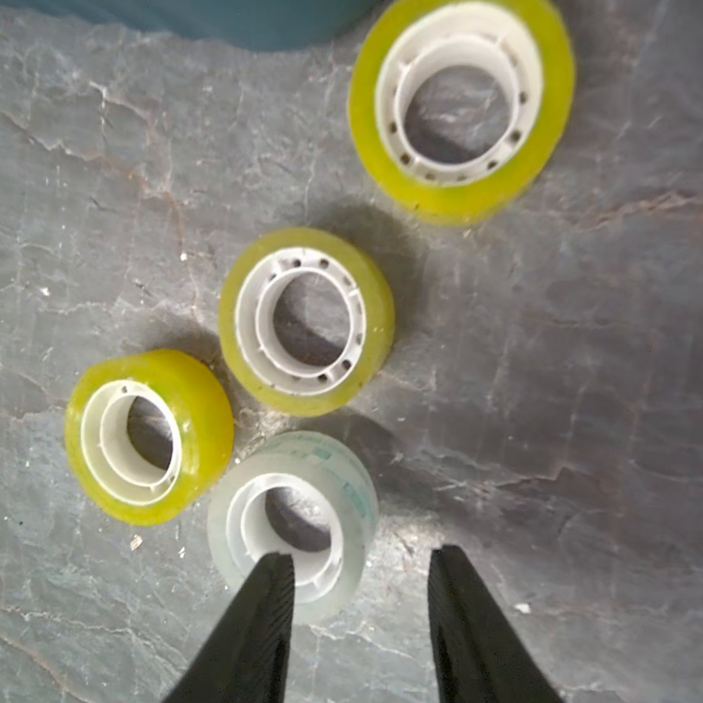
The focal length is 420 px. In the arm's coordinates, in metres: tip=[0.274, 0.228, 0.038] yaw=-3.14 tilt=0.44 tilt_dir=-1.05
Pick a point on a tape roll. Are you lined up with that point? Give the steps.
Tape roll: at (141, 491)
Spot straight below the gripper: (380, 541)
Offset right in the picture ≈ -0.074 m
Offset up in the picture ≈ 0.006 m
Picture right, in the arm's axes = (cos(yaw), sin(yaw)) = (cos(-3.14), sin(-3.14)) = (-1.000, -0.002)
Picture up, in the arm's axes = (-sin(yaw), cos(yaw)) = (0.002, -1.000)
Move = offset right * picture right + offset up * picture up = -0.074 * (-1.000, -0.002) + 0.006 * (0.002, -1.000) = (0.074, -0.006) m
New position = tip + move = (0.274, 0.228) + (0.074, -0.006) = (0.348, 0.222) m
Length of the move = sqrt(0.074^2 + (-0.006)^2) = 0.074 m
Lined up (within 0.02 m)? 0.074 >= 0.02, so no
